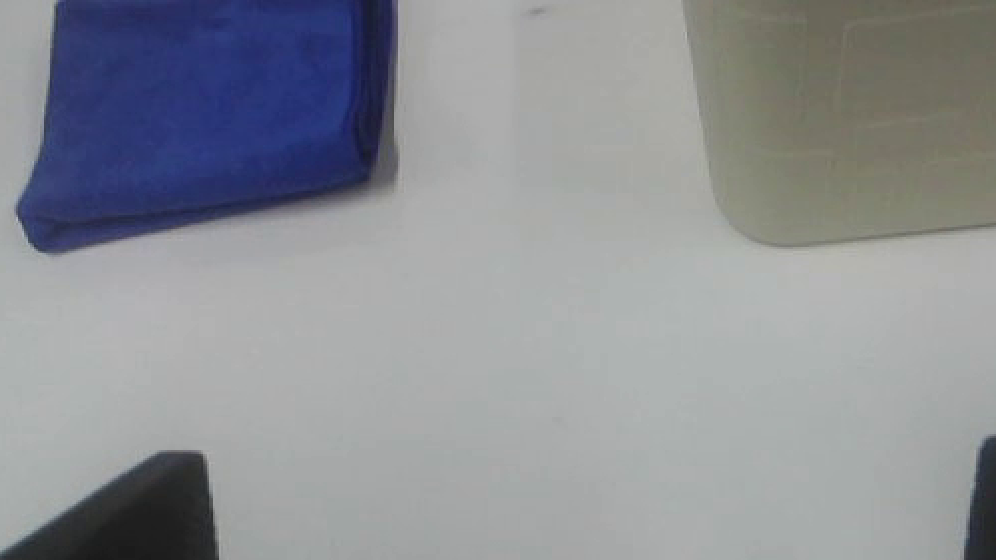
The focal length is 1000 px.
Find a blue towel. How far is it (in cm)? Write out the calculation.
Position in the image: (203, 103)
Edges: (45, 123), (387, 92)
Apparent size = sqrt((387 - 45)^2 + (123 - 92)^2) = 343 px
Real size ≈ 16.6 cm
Distance = focal length * real size / apparent size = 1000 * 16.6 / 343 = 48.4 cm
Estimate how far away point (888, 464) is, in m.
0.358
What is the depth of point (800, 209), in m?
0.388
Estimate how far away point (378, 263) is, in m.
0.439
